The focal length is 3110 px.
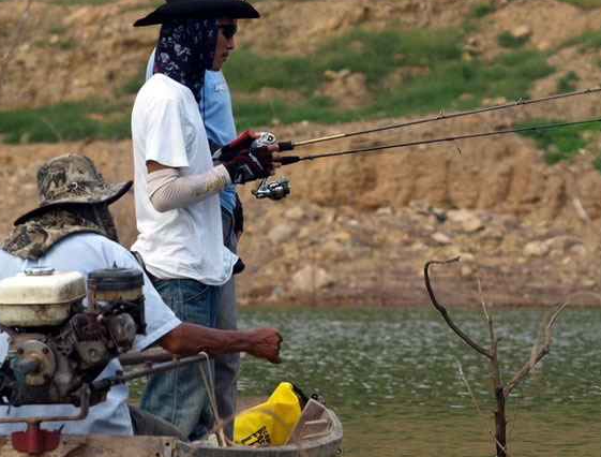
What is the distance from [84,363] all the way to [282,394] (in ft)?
18.0

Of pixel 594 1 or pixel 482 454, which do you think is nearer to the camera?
pixel 482 454

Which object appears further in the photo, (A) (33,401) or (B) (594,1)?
(B) (594,1)

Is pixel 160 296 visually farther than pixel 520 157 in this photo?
No

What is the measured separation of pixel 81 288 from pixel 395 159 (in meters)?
38.5

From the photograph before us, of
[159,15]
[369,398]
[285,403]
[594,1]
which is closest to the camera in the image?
[159,15]

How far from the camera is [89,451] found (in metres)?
9.74

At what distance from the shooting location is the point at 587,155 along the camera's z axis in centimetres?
4947

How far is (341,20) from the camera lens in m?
58.6

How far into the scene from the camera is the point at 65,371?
29.8ft

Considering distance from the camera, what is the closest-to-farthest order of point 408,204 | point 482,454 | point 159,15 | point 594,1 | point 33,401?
point 33,401, point 159,15, point 482,454, point 408,204, point 594,1

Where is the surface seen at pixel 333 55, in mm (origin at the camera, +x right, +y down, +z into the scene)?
(612, -3188, 57196)

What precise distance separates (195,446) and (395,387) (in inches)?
539

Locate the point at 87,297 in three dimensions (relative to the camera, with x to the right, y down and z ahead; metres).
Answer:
(-0.64, 0.21, 9.28)

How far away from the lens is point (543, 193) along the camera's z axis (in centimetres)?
4771

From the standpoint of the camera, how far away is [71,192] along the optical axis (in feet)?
32.9

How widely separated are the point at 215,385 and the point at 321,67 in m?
44.9

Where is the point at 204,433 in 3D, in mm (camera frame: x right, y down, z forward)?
(-366, 778, 11779)

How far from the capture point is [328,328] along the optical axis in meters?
34.0

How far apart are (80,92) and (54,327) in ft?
154

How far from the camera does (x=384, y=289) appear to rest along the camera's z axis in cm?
4202

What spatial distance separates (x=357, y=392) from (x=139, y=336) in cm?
1310

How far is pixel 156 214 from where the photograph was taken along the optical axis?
11.3 meters
